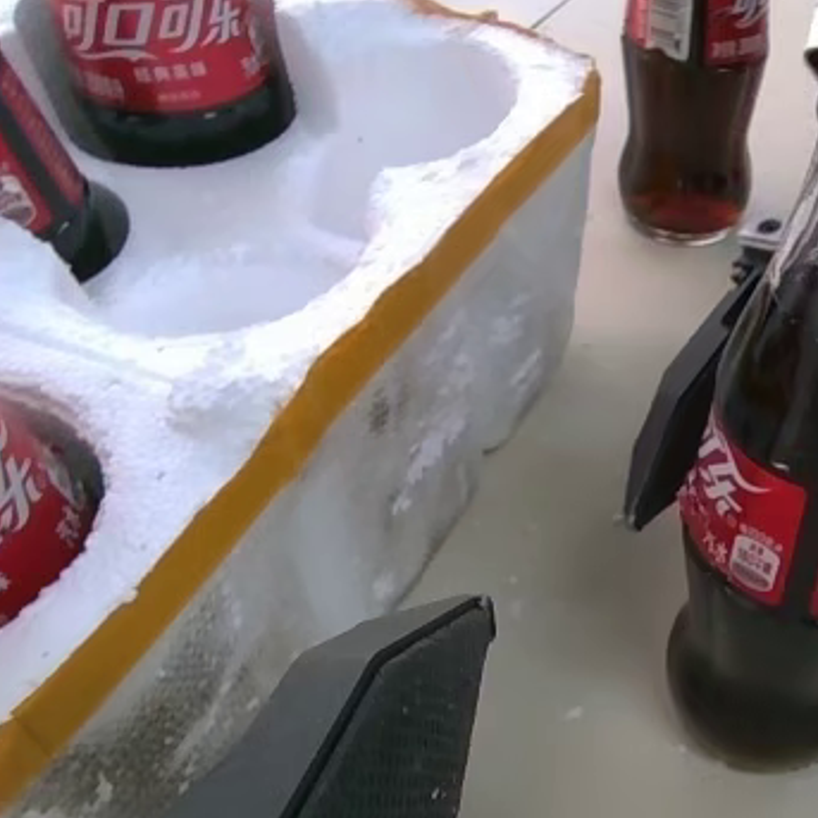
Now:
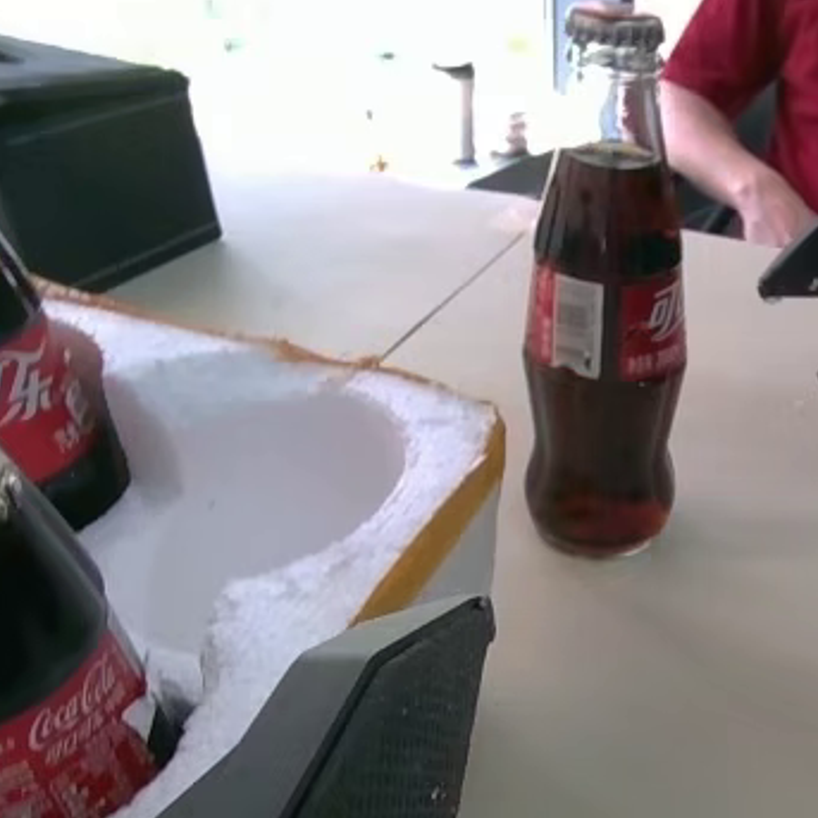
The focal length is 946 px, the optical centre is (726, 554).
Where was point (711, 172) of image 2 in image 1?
out of view
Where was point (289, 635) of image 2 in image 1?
[429, 205]
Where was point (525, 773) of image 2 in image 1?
[605, 397]
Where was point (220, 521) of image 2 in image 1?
[368, 147]
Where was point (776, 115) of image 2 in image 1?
out of view
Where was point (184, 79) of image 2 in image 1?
out of view
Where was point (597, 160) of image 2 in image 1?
out of view
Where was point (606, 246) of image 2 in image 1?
out of view
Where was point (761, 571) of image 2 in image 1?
out of view
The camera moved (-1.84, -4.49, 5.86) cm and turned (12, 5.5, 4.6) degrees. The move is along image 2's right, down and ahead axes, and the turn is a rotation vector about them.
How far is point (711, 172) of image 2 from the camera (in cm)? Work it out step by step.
Same point in image 1: out of view, so can't triangulate
Estimated depth ≈ 97.4 cm
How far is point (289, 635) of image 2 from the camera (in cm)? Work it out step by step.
Same point in image 1: (429, 205)
Lens distortion: small
With the camera's turn undone = (429, 205) rotated by (-12, -5.5, -4.6) degrees = (325, 436)
Shift in y = 436 − 635 = -199 px
Pixels from centre = 436 − 554 = -118 px
Depth = (focal length × move down − pixels from centre × move ahead) ÷ shift = (946 × (-4.49) − (-118) × 5.86) ÷ (-199) = (-4247.54 − (-691.48)) ÷ (-199) = -3556.06 ÷ (-199) = 17.9 cm
